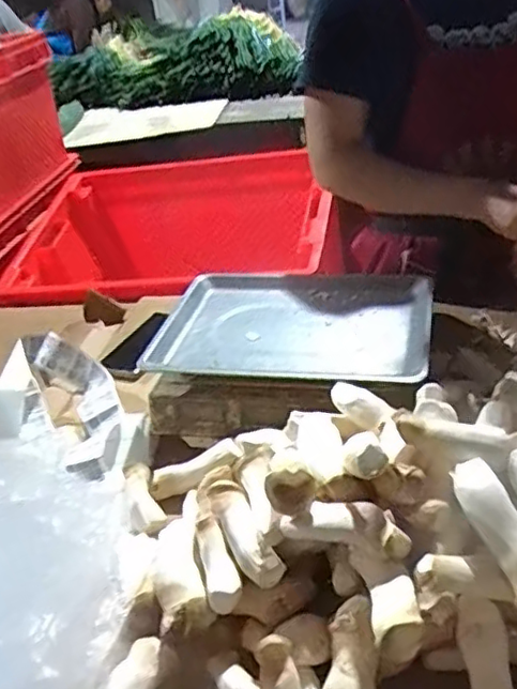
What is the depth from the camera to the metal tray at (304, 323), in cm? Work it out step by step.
Edges: (155, 334), (430, 343)
Physical size across the view: about 35.3 cm
Size in the image = sqrt((430 - 155)^2 + (343 - 334)^2) = 275 px
Focal length: about 670 px
Depth = focal length * physical size / size in the image = 670 * 35.3 / 275 = 86.0 cm
